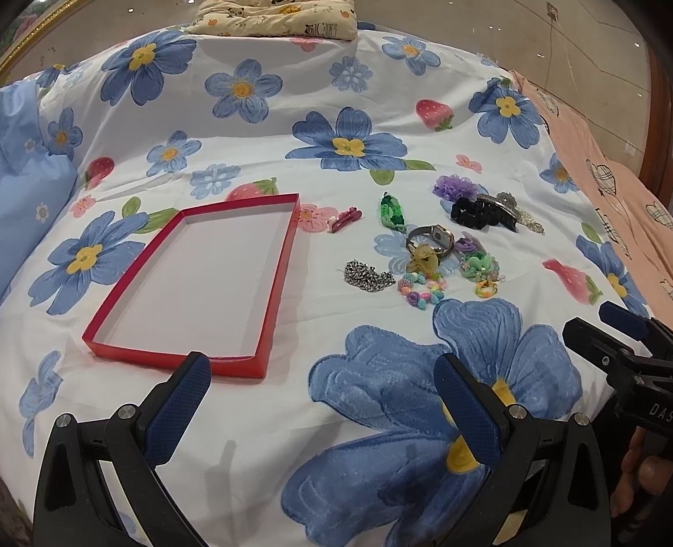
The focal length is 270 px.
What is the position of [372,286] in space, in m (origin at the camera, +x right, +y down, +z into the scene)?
(0.037, 0.013, 0.277)

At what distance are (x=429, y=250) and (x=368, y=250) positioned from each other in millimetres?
73

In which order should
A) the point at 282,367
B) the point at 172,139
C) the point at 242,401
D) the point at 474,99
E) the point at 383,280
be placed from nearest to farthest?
the point at 242,401, the point at 282,367, the point at 383,280, the point at 172,139, the point at 474,99

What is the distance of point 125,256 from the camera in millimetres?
321

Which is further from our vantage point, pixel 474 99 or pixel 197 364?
pixel 474 99

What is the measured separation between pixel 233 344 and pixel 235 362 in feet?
0.14

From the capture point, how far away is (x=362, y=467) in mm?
132

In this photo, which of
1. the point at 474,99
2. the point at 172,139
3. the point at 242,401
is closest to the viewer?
the point at 242,401

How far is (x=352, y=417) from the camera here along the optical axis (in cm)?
15.1

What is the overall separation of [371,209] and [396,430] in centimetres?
31.7

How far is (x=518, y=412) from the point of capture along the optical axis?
0.06m

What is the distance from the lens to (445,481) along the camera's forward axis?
0.397ft

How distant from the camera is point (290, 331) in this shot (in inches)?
8.89

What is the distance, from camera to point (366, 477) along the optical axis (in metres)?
0.13

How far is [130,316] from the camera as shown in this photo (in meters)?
0.24

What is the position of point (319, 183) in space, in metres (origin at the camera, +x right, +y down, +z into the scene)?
(-0.029, -0.158, 0.454)

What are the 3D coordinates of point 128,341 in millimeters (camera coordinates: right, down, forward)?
(-216, 70, 211)

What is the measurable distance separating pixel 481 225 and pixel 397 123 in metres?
0.42

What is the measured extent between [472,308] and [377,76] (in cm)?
63.8

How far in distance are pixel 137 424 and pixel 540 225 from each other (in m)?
0.58

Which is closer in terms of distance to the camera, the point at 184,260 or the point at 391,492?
the point at 391,492

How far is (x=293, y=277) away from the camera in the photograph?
0.29 metres

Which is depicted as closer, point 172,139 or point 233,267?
point 233,267
